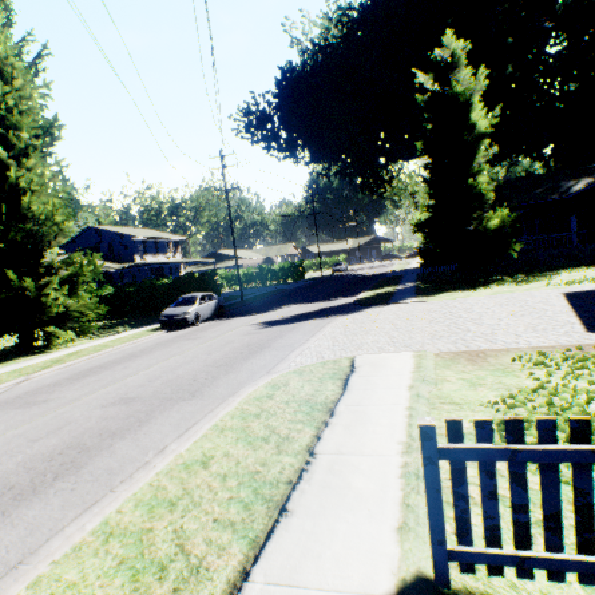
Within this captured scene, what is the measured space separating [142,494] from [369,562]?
9.41 ft

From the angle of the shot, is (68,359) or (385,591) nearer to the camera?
(385,591)

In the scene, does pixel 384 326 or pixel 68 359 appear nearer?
pixel 384 326

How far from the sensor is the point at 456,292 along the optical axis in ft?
73.3

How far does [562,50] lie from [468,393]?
48.7 m

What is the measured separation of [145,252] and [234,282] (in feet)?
52.8

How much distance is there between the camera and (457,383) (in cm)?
792

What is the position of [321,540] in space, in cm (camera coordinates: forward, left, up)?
(373, -21, -218)

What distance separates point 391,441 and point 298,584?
2.66 meters

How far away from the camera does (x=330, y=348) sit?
12.1m

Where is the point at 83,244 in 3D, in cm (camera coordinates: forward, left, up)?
(5068, 2585, 633)

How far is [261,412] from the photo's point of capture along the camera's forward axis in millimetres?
7286

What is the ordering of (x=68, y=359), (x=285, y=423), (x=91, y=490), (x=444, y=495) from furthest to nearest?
(x=68, y=359) → (x=285, y=423) → (x=91, y=490) → (x=444, y=495)

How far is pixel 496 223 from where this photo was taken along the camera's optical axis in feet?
79.0

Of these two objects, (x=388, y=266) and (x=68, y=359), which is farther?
(x=388, y=266)

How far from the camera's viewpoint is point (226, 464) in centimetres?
543

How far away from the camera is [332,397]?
7.62 m

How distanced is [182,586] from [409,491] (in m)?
2.35

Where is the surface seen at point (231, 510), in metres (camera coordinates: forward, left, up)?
(4.36, 0.69, -2.24)

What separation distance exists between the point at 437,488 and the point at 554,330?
9.64m

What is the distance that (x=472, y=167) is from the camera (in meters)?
24.8

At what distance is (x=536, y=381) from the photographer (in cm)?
750

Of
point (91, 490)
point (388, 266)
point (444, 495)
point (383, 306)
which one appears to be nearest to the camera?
point (444, 495)
